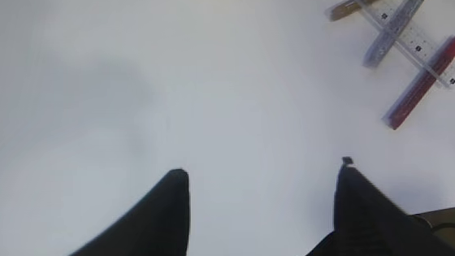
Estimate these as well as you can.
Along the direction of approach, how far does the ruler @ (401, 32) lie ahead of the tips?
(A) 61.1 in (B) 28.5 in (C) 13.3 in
C
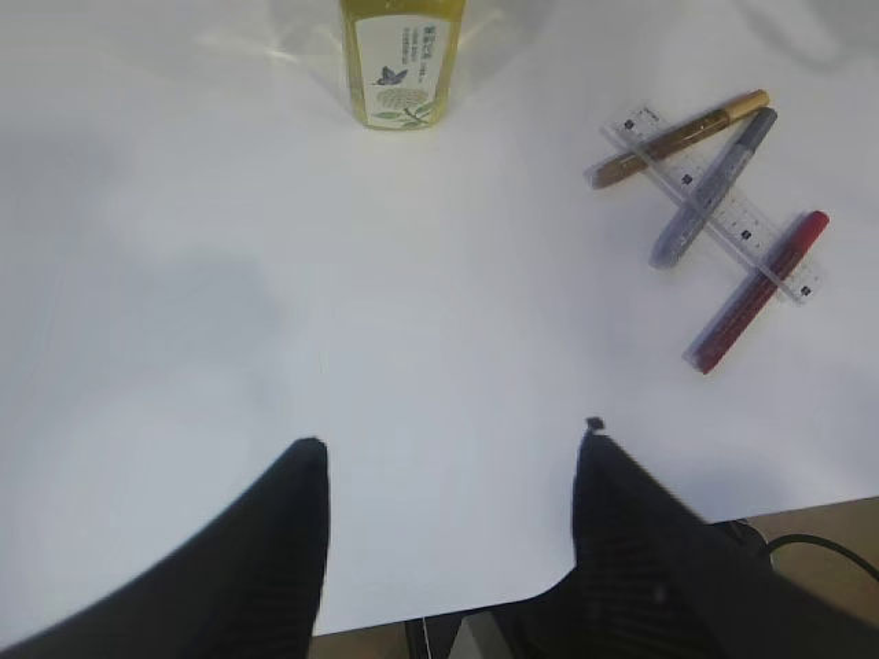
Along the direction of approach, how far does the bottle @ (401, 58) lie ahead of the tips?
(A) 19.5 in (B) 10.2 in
B
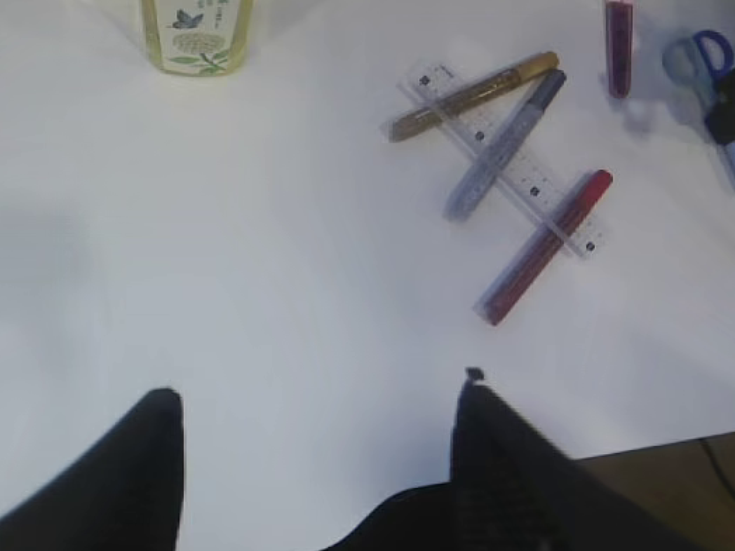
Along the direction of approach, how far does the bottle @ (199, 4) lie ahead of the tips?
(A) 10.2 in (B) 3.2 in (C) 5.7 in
A
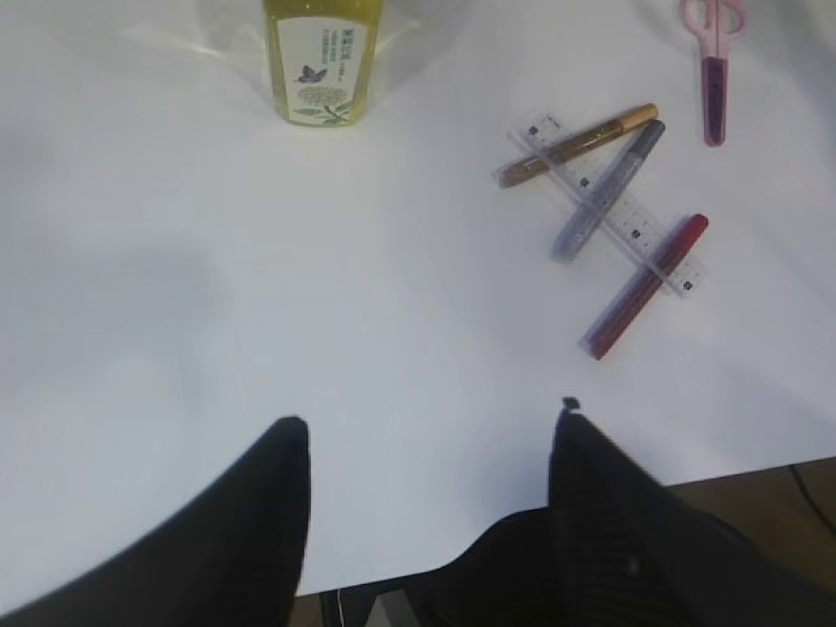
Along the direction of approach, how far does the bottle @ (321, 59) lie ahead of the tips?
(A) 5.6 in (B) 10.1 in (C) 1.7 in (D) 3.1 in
B
